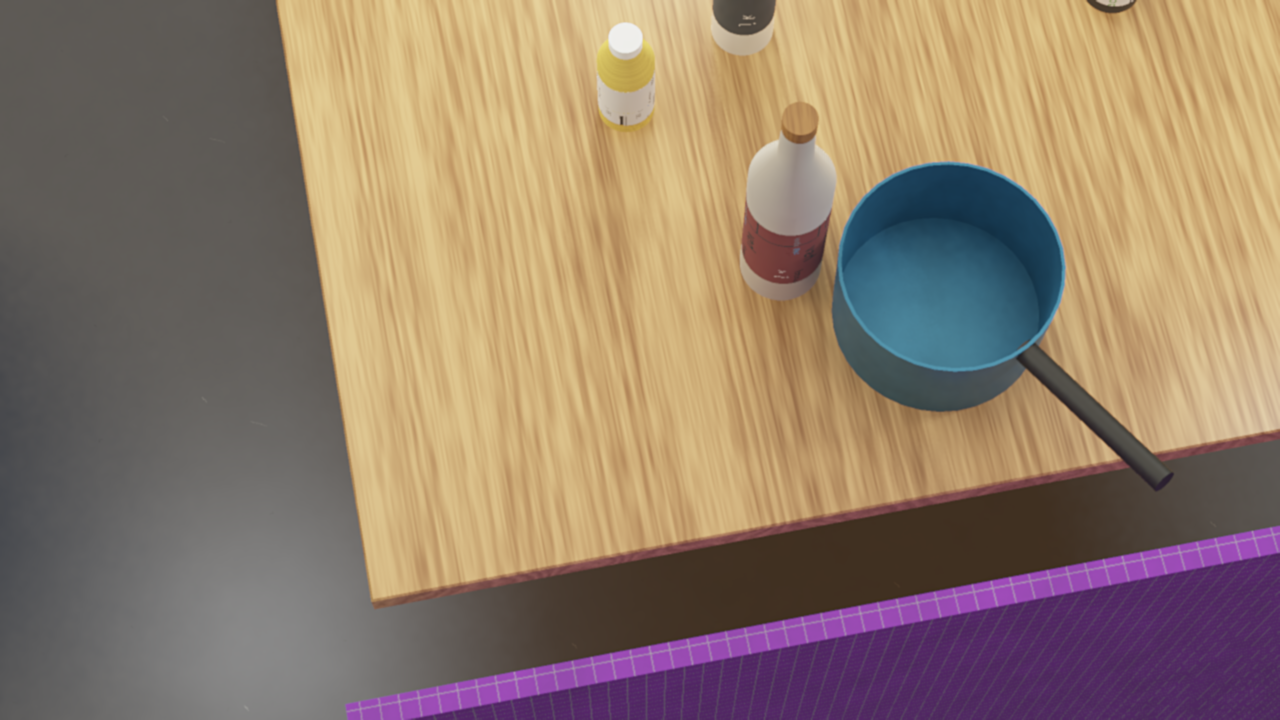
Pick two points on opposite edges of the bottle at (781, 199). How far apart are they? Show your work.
Physical span ≈ 7.3 cm
Opposite edges: (746, 193), (831, 208)
Span in pixels = √((831 − 746)² + (208 − 193)²) = 86 px
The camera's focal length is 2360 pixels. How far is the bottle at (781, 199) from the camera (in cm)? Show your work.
Depth = focal length × physical span ÷ span in pixels = 2360 × 7.3 ÷ 86 = 200.3 cm
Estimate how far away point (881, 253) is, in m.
2.195
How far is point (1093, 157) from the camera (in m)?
2.233
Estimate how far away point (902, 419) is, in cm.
214.2
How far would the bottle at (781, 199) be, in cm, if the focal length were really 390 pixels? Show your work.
Depth = focal length × physical span ÷ span in pixels = 390 × 7.3 ÷ 86 = 33.1 cm
